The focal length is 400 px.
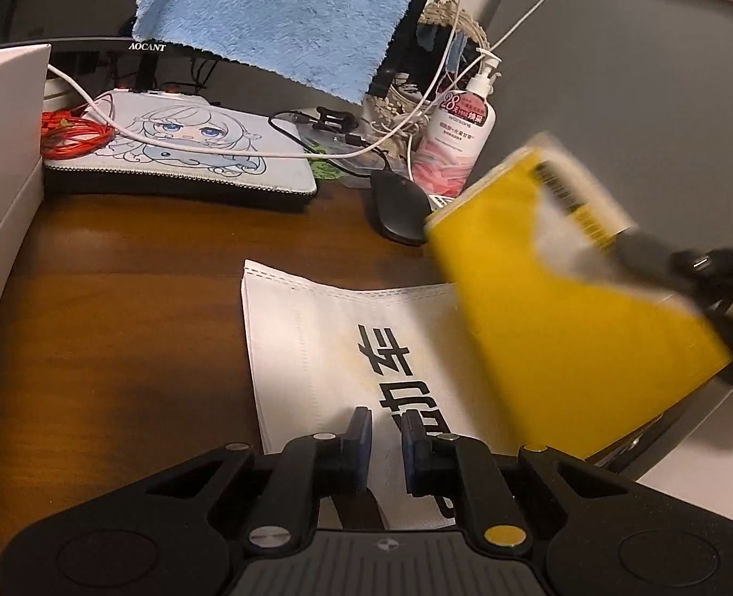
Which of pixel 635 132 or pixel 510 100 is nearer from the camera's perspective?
pixel 635 132

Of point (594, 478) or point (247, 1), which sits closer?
point (594, 478)

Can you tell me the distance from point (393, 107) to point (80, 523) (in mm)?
543

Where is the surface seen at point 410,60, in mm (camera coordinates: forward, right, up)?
(493, 57, 339)

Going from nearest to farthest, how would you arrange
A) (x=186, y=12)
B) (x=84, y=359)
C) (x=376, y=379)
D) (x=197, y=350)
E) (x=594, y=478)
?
(x=594, y=478)
(x=84, y=359)
(x=197, y=350)
(x=376, y=379)
(x=186, y=12)

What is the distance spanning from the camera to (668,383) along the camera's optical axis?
0.445 ft

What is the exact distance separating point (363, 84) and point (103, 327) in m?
0.414

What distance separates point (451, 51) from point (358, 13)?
0.139m

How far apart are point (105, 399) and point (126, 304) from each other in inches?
2.33

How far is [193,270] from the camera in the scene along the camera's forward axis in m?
0.212

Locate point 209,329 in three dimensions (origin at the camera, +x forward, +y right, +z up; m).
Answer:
(0.183, -0.076, -0.014)

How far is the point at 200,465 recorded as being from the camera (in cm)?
8.0

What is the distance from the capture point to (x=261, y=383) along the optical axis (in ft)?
0.553

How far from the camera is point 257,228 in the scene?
0.275m

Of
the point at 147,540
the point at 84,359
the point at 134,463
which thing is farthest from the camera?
the point at 84,359

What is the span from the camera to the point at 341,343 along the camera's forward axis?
206 millimetres

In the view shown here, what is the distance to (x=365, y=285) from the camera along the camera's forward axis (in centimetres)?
26.2

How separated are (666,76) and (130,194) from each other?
1.641ft

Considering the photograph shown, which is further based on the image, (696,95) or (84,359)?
(696,95)

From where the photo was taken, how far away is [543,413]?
0.165 m

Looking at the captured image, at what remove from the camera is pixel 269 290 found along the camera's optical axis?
0.725 ft

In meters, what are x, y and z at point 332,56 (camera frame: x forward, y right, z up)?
(0.405, -0.043, 0.282)

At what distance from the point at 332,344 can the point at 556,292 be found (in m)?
0.114
